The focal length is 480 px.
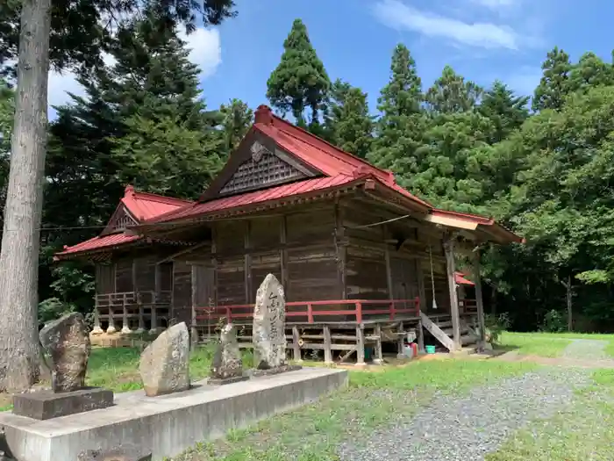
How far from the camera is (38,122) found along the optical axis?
391 inches

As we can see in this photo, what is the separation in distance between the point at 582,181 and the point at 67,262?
26674 millimetres

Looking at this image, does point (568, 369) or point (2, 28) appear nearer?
point (568, 369)

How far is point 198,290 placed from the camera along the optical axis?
47.4 feet

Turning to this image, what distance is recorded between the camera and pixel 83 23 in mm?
13055

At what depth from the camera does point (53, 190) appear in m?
26.1

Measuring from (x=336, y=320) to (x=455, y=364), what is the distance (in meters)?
2.97

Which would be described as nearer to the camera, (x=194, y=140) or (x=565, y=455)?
(x=565, y=455)

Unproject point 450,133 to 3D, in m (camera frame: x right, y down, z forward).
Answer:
(9.05, -6.09, 30.17)

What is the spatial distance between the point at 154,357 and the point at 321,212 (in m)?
6.96

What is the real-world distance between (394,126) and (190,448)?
30.9 m

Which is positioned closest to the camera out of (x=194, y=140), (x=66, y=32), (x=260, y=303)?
(x=260, y=303)

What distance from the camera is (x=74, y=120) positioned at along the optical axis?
26359 mm

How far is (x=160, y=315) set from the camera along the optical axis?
1831 cm

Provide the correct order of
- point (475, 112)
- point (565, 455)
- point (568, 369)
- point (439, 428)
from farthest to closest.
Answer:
point (475, 112)
point (568, 369)
point (439, 428)
point (565, 455)

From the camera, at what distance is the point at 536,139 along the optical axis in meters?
26.8

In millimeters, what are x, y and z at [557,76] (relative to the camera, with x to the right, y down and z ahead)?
(15970, -9789, 30484)

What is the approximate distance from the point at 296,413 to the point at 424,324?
7638 mm

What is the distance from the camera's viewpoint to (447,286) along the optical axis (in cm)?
1817

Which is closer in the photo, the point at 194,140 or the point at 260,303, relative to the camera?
the point at 260,303

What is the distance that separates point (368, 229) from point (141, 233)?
6.82 meters

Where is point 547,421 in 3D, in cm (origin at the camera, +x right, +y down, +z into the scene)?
(296, 234, 588)

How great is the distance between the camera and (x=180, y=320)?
16.9 meters
